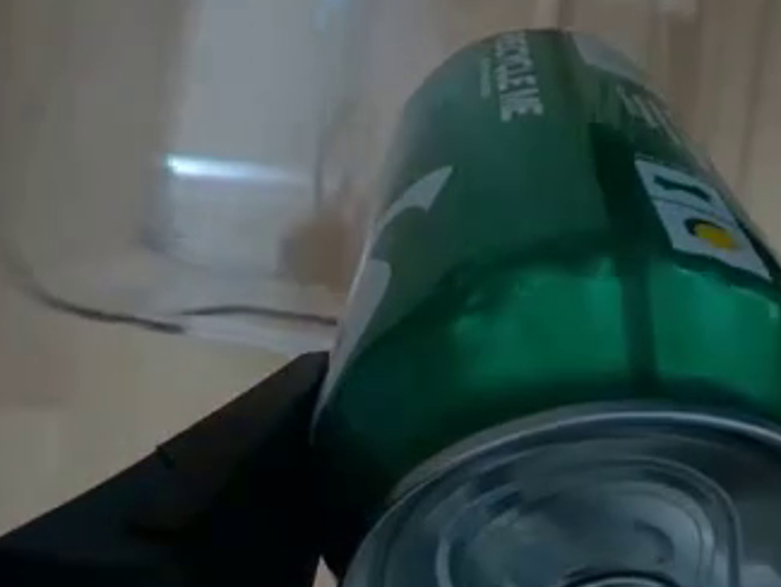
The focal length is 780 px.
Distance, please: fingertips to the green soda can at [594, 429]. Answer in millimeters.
40 millimeters
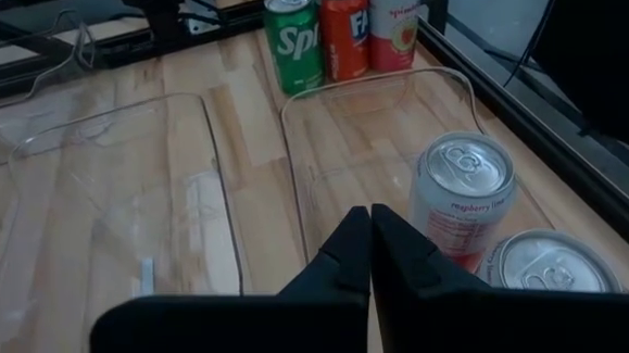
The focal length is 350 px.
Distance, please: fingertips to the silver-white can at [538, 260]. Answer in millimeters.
130 millimeters
